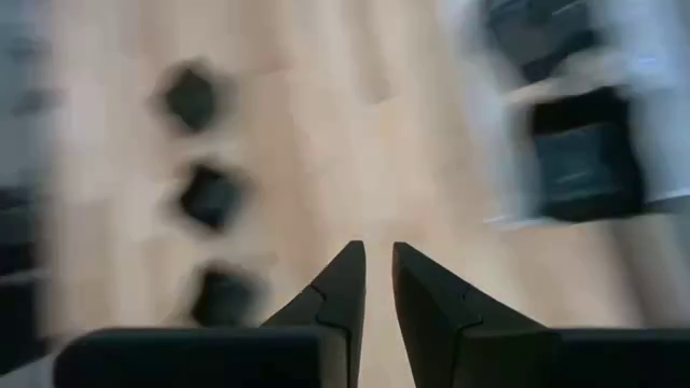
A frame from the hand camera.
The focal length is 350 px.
how wide is the small glossy black dishes, more than 0.2 metres? no
